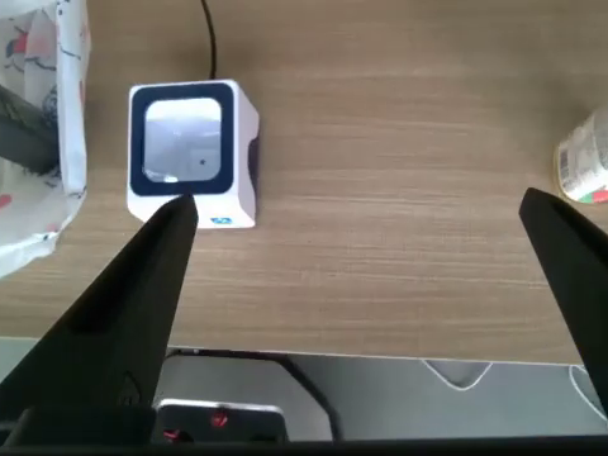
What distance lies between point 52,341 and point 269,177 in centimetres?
32.0

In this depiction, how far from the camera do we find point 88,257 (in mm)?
391

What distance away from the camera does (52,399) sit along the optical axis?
0.067m

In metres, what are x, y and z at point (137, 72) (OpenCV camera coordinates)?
(-0.168, -0.159, 0.429)

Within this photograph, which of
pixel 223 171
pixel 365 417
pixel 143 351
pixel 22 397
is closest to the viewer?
pixel 22 397

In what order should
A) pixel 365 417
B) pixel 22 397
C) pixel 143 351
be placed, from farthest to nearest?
pixel 365 417, pixel 143 351, pixel 22 397

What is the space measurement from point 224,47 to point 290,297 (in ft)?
0.851

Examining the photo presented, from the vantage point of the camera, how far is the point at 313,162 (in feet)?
1.268

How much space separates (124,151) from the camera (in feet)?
1.351

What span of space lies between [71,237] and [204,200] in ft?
0.517

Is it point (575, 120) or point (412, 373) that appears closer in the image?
point (575, 120)

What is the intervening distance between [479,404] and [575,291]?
105.3 cm

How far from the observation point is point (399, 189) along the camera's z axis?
37.2 centimetres

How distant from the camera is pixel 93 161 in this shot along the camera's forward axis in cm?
41.3

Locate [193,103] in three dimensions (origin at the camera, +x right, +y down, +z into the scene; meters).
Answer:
(-0.088, -0.101, 0.339)

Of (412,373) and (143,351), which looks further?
(412,373)

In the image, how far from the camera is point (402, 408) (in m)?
1.017

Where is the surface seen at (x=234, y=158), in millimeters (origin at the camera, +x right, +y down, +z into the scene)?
(-53, -55, 331)

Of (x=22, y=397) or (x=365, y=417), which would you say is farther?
(x=365, y=417)

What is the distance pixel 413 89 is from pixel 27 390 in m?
0.389

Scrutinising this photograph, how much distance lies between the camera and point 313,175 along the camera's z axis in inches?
15.12

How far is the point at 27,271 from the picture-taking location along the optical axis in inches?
15.52

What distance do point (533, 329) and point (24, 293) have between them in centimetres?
44.9
